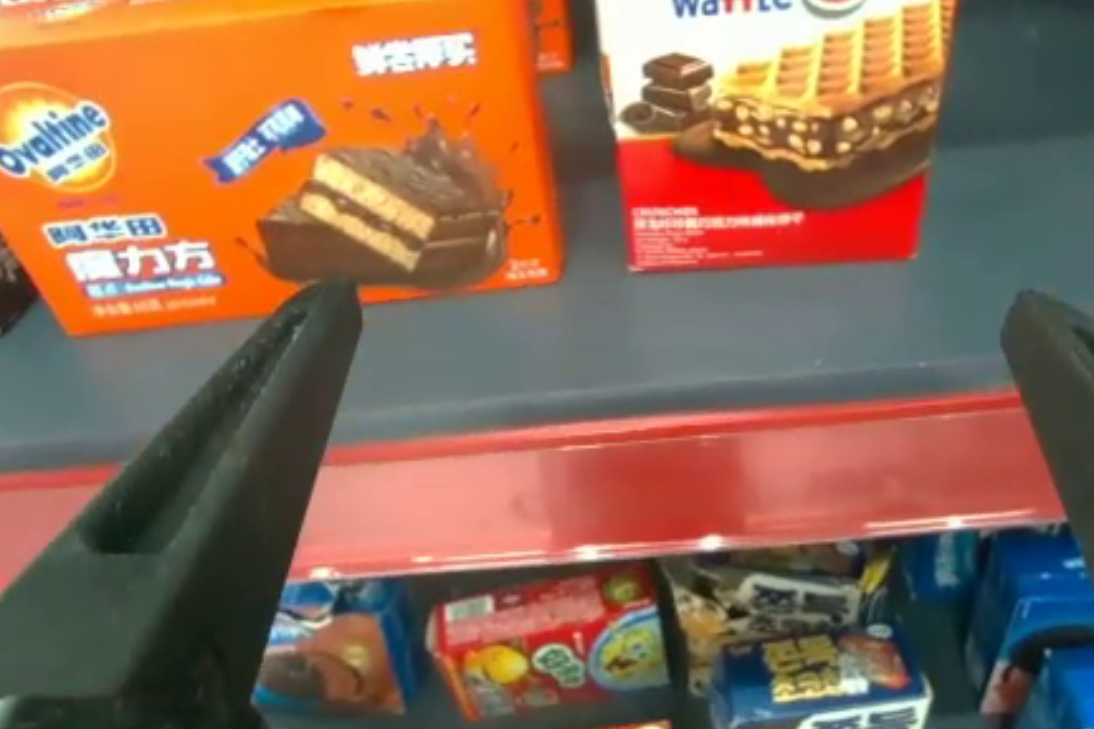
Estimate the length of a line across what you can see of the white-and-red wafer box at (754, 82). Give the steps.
Real size: about 10.0 cm
Edge pixels: (603, 82), (945, 82)
Apparent size = 945 - 603 = 342 px
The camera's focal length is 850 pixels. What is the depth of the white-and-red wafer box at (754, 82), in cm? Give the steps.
Distance from the camera = focal length * real size / apparent size = 850 * 10.0 / 342 = 24.9 cm
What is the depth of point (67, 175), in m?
0.26
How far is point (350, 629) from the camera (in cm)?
55.9
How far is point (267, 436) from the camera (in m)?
0.10
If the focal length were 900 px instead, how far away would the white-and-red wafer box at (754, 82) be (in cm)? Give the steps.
Distance from the camera = focal length * real size / apparent size = 900 * 10.0 / 342 = 26.3 cm
